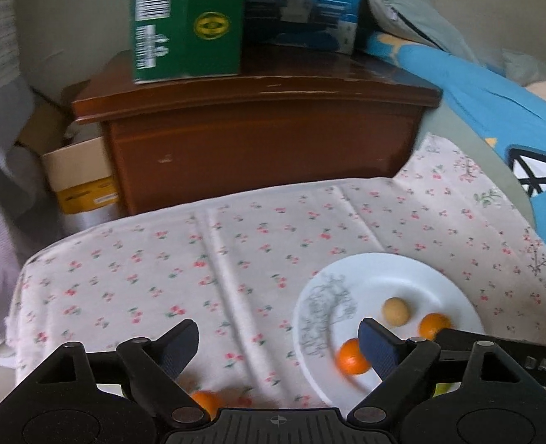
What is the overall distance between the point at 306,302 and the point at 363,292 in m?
0.067

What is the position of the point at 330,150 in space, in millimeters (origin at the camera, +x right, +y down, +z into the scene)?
(79, -100, 421)

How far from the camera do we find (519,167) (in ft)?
0.946

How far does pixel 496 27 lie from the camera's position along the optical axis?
0.689 m

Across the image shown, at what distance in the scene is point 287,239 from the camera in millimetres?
359

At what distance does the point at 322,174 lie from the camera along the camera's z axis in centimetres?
44.8

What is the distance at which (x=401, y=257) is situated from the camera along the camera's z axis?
331 millimetres

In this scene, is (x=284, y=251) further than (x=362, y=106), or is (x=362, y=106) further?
(x=362, y=106)

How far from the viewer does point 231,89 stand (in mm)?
308

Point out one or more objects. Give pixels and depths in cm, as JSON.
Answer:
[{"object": "white plate", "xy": [404, 278], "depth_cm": 31.6}, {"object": "blue box", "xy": [304, 3], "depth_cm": 45.8}, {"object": "green box", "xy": [188, 23], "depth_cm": 25.2}, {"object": "tan fruit", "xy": [396, 312], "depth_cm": 26.4}, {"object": "cardboard box", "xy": [79, 178], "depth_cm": 43.8}, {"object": "brown wooden cabinet", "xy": [263, 140], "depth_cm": 37.8}]

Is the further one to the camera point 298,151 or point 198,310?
point 298,151

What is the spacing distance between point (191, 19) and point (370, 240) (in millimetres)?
322

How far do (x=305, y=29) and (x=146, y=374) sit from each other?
583 millimetres

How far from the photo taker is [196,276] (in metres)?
0.312

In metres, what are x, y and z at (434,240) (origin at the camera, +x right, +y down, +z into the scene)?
(0.219, 0.022, 0.381)

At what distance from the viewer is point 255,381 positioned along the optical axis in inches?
9.13

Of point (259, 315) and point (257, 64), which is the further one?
point (257, 64)

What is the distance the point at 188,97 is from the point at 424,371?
31.4 centimetres
